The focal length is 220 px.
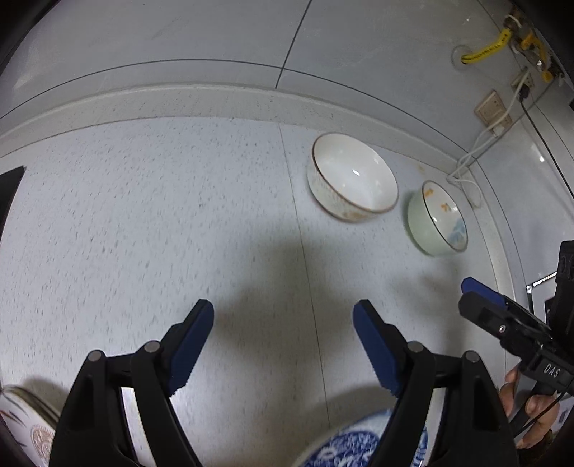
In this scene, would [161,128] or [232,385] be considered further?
[161,128]

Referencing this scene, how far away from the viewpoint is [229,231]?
0.208 meters

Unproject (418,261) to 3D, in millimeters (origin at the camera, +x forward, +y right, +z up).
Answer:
(273, 192, -27)

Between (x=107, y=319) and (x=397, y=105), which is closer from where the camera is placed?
(x=107, y=319)

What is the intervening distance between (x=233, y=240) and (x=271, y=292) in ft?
0.200

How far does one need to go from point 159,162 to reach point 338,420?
0.338 meters

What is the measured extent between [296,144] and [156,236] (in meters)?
0.220

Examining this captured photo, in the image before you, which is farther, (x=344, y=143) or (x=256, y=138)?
(x=256, y=138)

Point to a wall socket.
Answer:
(493, 108)

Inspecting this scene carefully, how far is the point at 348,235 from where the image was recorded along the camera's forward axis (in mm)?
251

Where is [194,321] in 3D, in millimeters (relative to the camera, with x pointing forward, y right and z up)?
(88, -39, -35)

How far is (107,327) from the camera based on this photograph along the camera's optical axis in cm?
13.7

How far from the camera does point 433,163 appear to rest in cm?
41.4

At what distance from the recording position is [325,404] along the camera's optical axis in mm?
166

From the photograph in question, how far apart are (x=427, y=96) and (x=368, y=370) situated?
16.97 inches

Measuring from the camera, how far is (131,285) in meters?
0.159

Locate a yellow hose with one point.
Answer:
(488, 50)

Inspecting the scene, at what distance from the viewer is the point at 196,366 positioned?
15.2 centimetres

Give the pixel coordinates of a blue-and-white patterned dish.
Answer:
[359,445]

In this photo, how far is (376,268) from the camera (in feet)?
0.803
